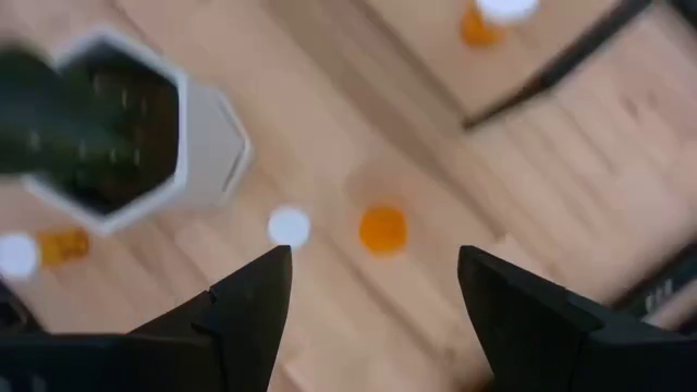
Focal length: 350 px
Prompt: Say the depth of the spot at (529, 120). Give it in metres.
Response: 0.346 metres.

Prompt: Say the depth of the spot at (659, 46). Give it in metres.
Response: 0.333 metres.

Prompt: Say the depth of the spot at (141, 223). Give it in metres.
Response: 0.397 metres.

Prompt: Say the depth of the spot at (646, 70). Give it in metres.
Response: 0.335 metres.

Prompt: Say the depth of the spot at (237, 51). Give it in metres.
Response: 0.373 metres.

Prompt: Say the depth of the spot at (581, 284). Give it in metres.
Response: 0.351 metres.

